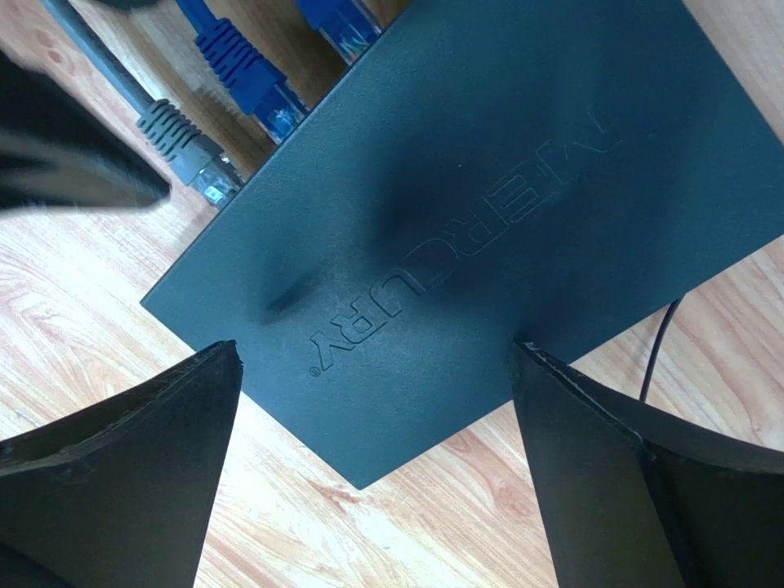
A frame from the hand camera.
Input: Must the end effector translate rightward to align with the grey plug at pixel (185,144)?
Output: No.
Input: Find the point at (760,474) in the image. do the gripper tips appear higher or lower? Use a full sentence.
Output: The gripper tips are higher in the image.
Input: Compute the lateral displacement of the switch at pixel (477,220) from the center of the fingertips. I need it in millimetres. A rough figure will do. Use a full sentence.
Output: The lateral move that lines the hand up with the switch at pixel (477,220) is 26 mm right.
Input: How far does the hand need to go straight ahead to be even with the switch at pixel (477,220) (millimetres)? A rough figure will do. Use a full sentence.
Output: Counting only the direction the gripper points, the switch at pixel (477,220) is ahead of the jaw tips by 18 mm.
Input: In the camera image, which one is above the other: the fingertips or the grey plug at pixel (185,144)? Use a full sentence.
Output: The grey plug at pixel (185,144) appears above the fingertips in the camera image.
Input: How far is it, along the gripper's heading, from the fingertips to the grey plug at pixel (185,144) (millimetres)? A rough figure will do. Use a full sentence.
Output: The forward distance from the fingertips along the approach axis to the grey plug at pixel (185,144) is 44 mm.
